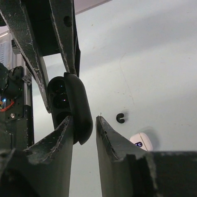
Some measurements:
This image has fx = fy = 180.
Please compute the straight-line distance between the spot at pixel x=33, y=12 and the lid located at x=80, y=106.
Estimated: 106 mm.
What distance separates the lid located at x=80, y=106 from the camera?
Somewhere near 144 mm.
How far off is the spot at pixel x=157, y=133 from whoever took this picture?
Approximately 440 mm.
